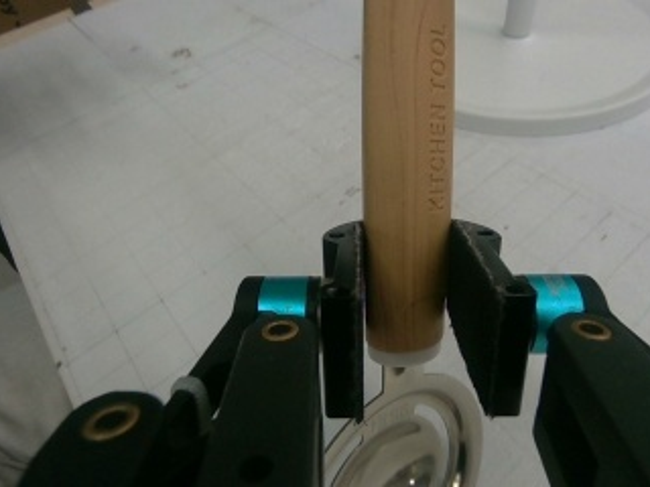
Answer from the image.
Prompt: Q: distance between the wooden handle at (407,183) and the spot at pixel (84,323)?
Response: 7.5 inches

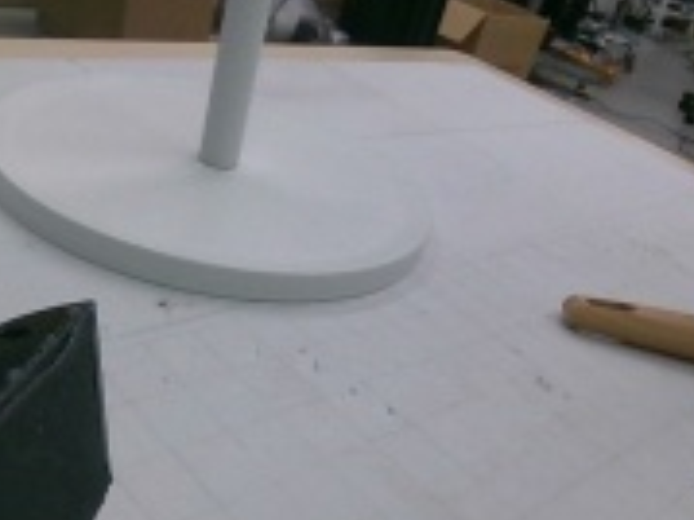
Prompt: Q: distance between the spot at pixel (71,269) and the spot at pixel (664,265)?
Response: 12.6 inches

